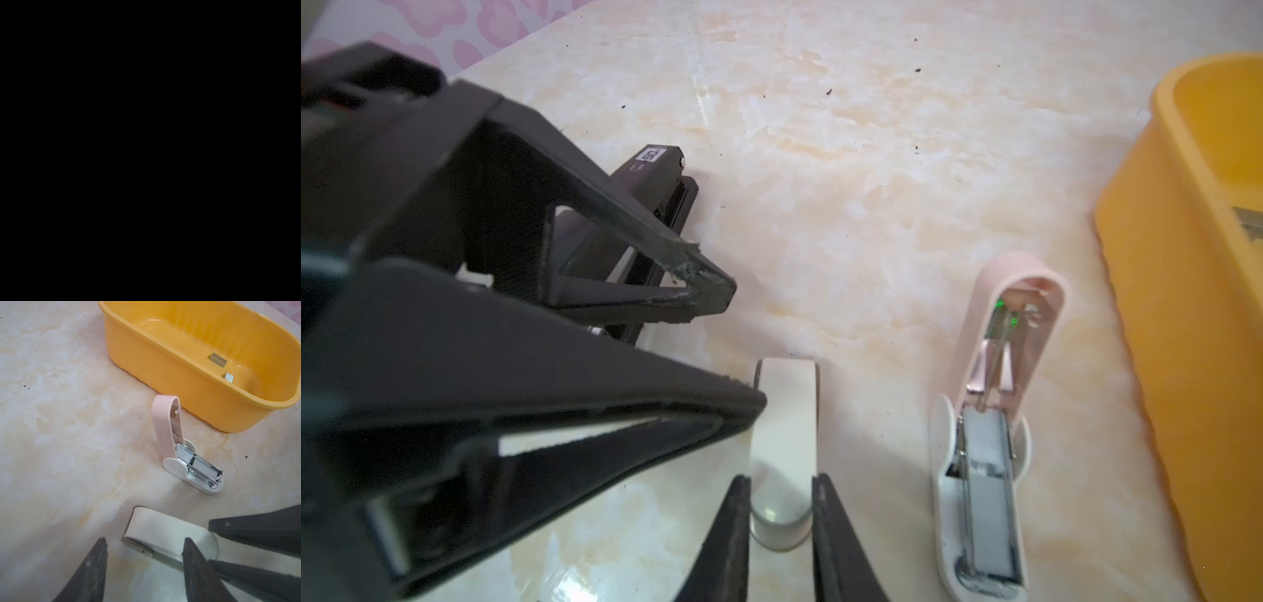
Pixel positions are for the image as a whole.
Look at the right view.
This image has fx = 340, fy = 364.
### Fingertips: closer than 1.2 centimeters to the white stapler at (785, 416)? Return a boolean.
False

